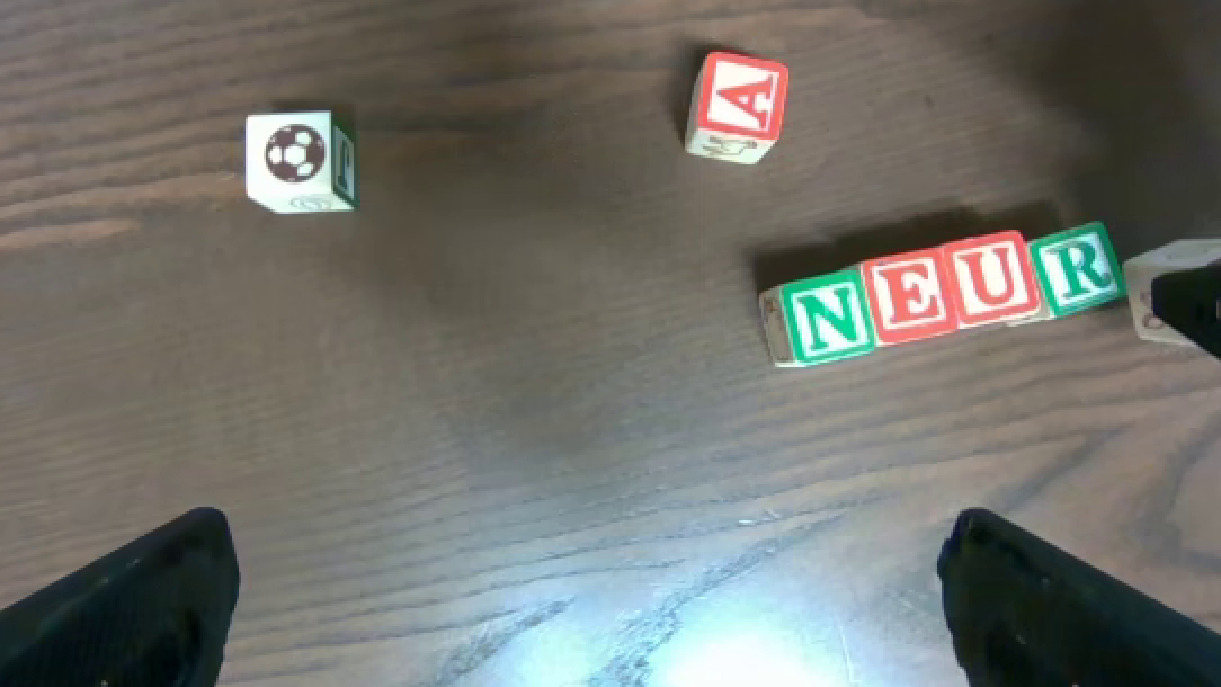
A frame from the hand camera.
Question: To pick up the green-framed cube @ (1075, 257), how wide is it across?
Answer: Probably around 2.9 cm.

